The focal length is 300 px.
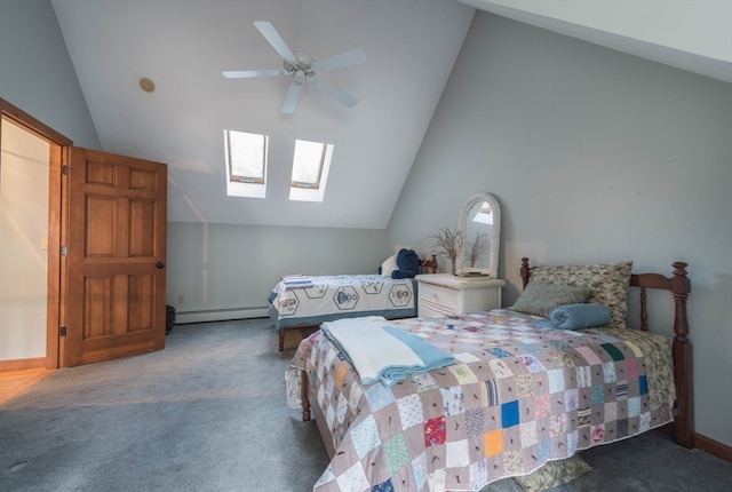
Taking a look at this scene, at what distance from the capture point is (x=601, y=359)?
153 cm

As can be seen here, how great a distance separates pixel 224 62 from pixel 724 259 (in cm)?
433

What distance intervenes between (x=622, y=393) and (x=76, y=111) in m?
5.02

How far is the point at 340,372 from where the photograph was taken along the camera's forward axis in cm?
135

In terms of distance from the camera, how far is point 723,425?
165 cm

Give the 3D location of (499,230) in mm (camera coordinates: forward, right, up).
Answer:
(2992, 1344, 156)

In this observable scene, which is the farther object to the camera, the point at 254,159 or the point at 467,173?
the point at 254,159

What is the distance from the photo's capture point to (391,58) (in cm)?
349

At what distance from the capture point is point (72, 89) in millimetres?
2961

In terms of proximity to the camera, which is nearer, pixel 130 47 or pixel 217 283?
pixel 130 47

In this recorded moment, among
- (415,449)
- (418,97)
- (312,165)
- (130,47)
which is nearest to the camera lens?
(415,449)

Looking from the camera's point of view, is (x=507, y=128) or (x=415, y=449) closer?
(x=415, y=449)

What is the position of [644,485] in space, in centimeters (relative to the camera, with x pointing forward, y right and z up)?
(145, 136, -117)

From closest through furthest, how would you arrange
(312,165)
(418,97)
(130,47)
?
(130,47), (418,97), (312,165)

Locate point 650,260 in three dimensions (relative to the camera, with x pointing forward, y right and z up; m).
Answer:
(1.94, 1.86, -0.09)

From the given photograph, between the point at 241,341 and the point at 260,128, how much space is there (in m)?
2.67

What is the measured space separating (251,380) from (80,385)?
1369mm

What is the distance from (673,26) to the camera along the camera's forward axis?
1.00 meters

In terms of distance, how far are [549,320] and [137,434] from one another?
272 cm

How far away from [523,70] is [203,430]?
3873 mm

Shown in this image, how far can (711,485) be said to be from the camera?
4.77 ft

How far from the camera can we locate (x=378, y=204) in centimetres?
517

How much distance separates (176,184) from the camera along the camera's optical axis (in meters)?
4.08
